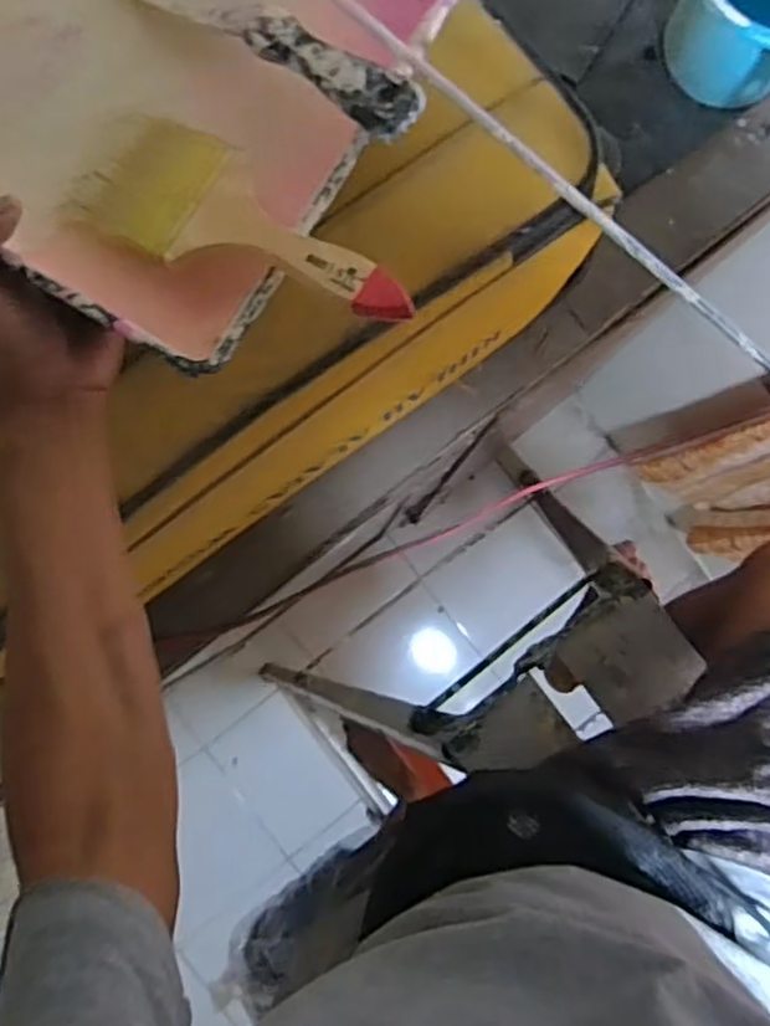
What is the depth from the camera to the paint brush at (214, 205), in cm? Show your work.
Edge pixels: (75, 187), (414, 310)
Physical size across the line of sight ≈ 17.2 cm
Size in pixels = √((414 - 75)² + (310 - 187)²) = 361 px
Focal length ≈ 810 px
Depth = focal length × physical size / size in pixels = 810 × 17.2 / 361 = 38.6 cm
